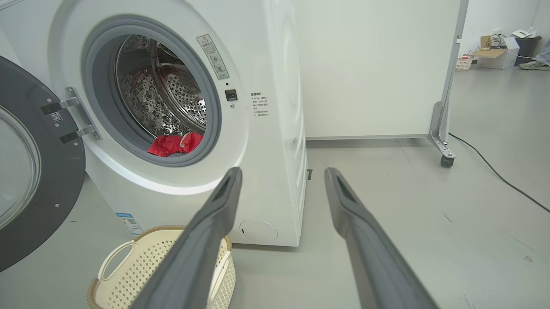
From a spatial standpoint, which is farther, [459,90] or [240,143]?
[459,90]

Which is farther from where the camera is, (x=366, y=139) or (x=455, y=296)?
(x=366, y=139)

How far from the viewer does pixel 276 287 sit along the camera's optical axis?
0.522 metres

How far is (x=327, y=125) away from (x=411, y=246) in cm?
60.5

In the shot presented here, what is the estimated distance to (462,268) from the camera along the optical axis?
50.2 cm

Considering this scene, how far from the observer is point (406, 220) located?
652 mm

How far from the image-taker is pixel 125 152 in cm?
52.9

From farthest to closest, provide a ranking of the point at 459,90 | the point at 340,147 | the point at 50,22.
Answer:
the point at 459,90 > the point at 340,147 > the point at 50,22

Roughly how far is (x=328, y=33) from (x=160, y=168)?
74.7cm

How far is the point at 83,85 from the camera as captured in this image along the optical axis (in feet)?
1.464

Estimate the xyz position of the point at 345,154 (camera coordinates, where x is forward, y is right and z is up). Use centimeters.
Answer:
(101.8, 33.8, -0.3)

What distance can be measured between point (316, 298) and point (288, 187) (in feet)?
0.885

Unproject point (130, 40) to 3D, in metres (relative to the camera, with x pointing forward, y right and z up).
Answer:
(0.482, -0.337, 0.267)

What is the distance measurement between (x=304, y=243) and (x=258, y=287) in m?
0.175

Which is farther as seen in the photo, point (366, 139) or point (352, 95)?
point (366, 139)

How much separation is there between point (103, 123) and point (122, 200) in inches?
9.23

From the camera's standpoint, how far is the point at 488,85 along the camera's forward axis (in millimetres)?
1610

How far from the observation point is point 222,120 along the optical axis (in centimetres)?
43.5

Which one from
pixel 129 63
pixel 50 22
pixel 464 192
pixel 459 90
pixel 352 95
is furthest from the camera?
pixel 459 90

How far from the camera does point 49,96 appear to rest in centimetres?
41.9

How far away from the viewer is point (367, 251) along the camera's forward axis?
66 mm

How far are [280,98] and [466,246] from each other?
63.4 cm

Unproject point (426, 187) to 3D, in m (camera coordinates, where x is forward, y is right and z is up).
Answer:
(0.762, 0.554, -0.121)
